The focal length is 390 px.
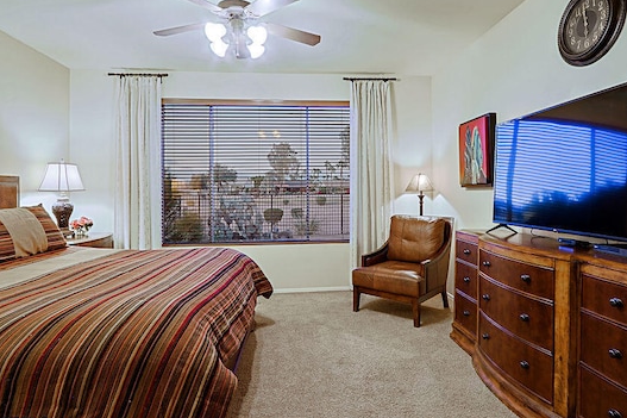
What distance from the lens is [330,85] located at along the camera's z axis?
15.7ft

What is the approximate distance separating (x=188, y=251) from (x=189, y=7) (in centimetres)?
189

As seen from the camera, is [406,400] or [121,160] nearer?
[406,400]

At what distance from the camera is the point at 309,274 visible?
4.85 m

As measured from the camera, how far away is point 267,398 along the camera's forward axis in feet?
7.70

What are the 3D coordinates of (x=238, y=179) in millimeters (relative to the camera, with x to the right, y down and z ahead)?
(-903, -369, 4838)

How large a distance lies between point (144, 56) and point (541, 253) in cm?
413

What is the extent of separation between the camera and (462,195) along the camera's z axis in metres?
3.96

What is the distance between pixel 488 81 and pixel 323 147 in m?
2.11

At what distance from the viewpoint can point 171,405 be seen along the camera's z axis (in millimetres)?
1424

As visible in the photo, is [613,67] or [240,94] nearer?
[613,67]

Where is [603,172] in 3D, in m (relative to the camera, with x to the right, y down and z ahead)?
(1.42, -0.18, 1.81)

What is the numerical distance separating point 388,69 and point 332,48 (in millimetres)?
974

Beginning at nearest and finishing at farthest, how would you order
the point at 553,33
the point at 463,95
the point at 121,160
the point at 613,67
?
the point at 613,67, the point at 553,33, the point at 463,95, the point at 121,160

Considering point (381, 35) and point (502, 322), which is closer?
point (502, 322)

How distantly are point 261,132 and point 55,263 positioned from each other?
270 centimetres

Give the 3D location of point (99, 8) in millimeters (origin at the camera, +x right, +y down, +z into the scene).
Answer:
(-1659, -1561, 3107)

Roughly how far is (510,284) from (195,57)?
146 inches

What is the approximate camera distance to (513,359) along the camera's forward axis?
2189mm

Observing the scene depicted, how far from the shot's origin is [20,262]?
9.20ft

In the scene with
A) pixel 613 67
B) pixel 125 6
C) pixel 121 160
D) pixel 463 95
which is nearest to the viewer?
pixel 613 67

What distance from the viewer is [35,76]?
13.4 feet

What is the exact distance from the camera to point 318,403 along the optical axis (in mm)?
2280
